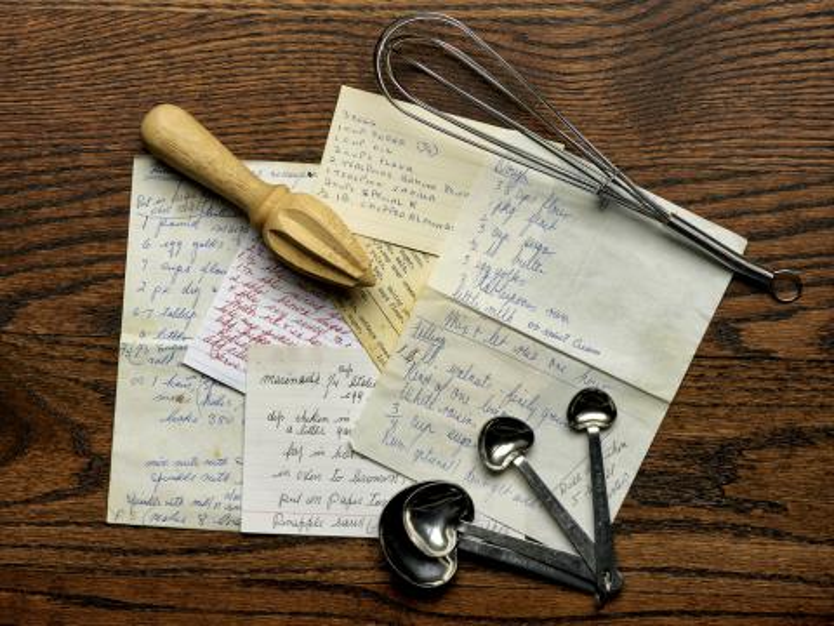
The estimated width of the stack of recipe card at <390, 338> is 34.7 cm.
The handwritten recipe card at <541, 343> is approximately 15.9 cm in width.
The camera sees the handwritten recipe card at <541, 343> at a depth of 81.7 cm.
